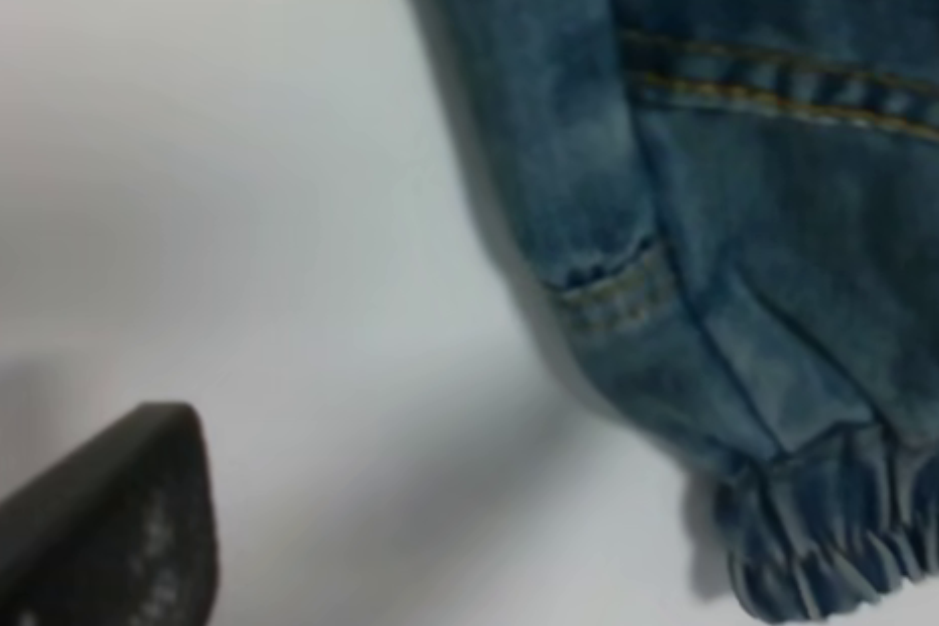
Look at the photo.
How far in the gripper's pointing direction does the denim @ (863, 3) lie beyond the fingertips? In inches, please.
~1.7 inches
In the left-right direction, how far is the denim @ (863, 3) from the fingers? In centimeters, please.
right by 2.5 centimeters
